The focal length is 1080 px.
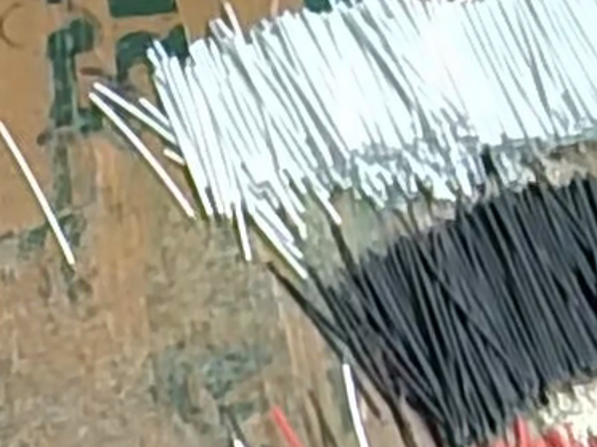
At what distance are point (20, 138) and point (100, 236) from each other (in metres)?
0.036

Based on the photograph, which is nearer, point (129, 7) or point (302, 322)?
point (302, 322)

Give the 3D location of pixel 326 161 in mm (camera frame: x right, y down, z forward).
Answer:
(7, -16, 271)

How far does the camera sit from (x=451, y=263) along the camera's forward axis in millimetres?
258

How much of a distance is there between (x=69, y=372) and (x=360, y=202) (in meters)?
0.082

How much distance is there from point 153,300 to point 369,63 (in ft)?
0.275

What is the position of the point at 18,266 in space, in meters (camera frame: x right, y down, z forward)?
(-0.068, 0.011, 0.264)

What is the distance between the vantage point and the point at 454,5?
29.0 cm

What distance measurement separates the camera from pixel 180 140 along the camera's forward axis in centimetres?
27.7

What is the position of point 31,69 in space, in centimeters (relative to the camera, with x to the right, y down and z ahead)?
(-7.1, -4.1, 28.6)

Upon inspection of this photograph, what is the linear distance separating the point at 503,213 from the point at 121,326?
96 millimetres

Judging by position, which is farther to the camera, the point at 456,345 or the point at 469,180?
the point at 469,180

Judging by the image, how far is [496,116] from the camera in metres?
0.275

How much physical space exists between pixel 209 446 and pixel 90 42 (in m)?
0.114

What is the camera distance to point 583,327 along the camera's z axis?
250mm

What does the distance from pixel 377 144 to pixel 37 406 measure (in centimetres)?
10.3

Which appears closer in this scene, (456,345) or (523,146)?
(456,345)

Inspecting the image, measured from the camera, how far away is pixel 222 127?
0.278 m

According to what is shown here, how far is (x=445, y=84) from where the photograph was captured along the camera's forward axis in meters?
0.278

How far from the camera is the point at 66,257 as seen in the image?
26.5 centimetres

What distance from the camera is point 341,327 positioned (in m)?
0.259
